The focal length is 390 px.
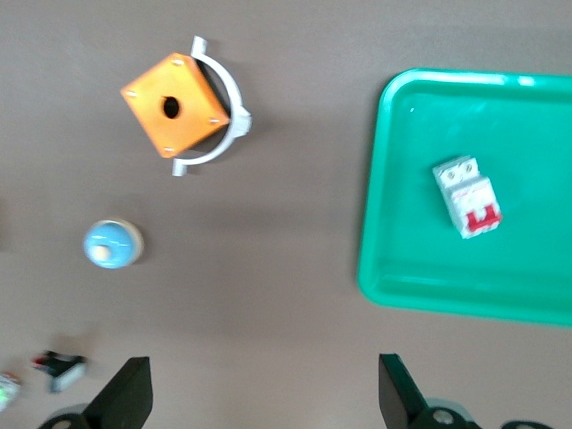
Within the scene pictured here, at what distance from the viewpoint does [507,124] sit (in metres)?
0.402

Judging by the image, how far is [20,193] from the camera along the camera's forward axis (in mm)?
504

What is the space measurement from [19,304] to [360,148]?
1.732ft

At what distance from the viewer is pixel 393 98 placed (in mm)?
386

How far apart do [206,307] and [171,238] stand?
0.343ft

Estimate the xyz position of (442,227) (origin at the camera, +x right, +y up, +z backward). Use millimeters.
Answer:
(180, -15, -443)

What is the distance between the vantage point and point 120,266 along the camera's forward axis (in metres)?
0.483

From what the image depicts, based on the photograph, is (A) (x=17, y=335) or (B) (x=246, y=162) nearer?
(B) (x=246, y=162)

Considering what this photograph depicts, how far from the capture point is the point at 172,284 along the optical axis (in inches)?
20.24

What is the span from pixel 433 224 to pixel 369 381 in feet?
0.770

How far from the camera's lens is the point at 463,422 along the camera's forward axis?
0.101 metres

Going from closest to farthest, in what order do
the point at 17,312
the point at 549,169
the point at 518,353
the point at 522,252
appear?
the point at 549,169 → the point at 522,252 → the point at 518,353 → the point at 17,312

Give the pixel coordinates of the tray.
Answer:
[418,270]

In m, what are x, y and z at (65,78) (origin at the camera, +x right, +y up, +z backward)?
(-0.256, 0.158, -0.452)

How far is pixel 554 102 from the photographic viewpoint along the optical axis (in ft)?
1.274

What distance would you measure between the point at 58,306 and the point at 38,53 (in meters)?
0.335

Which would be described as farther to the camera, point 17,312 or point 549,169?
point 17,312

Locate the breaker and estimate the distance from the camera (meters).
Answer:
(467, 196), 0.367 meters

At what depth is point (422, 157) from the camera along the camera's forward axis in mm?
423
